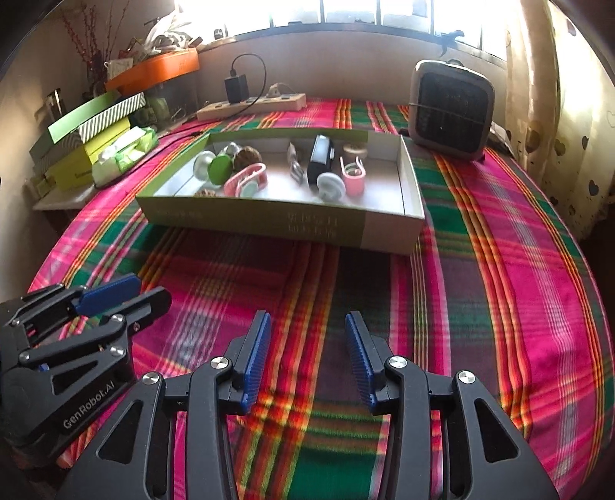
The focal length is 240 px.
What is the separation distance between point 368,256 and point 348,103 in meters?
0.457

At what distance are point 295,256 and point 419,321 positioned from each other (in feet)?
0.303

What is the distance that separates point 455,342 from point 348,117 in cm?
40.2

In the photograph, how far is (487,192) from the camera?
210 millimetres

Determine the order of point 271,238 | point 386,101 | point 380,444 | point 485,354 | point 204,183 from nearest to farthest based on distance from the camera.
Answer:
point 380,444, point 485,354, point 271,238, point 204,183, point 386,101

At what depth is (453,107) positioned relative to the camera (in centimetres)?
21.0

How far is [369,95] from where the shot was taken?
19.06 inches

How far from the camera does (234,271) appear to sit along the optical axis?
0.159 metres

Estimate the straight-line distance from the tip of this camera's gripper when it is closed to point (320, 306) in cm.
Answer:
1.4

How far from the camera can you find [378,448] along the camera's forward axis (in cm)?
8.3

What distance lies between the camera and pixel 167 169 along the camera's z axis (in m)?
0.207

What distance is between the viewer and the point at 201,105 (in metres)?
0.576

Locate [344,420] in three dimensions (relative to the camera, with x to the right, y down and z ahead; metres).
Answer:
(0.019, 0.080, 0.095)

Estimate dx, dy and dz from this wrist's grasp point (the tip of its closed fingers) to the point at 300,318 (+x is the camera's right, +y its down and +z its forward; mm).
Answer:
(-4, -1, 5)

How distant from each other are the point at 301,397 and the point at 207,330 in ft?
0.225

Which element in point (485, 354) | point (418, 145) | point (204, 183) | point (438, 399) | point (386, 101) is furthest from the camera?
point (386, 101)

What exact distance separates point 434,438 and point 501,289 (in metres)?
0.117

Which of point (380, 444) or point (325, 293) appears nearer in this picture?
point (380, 444)

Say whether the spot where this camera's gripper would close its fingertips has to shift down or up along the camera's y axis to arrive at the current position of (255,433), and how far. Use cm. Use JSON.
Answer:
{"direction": "down", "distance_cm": 5.0}

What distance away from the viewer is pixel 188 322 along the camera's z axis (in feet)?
0.441

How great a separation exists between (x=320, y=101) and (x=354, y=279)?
49.7cm

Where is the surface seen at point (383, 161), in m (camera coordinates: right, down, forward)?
(0.089, -0.108, 0.243)

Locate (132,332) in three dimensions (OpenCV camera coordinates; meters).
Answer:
(-0.093, 0.041, 0.098)

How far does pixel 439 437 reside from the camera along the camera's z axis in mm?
80

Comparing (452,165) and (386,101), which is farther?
(386,101)

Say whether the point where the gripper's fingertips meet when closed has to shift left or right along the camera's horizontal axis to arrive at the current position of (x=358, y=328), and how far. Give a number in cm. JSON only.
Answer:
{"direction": "right", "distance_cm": 2.2}

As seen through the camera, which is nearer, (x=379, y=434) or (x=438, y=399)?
(x=438, y=399)
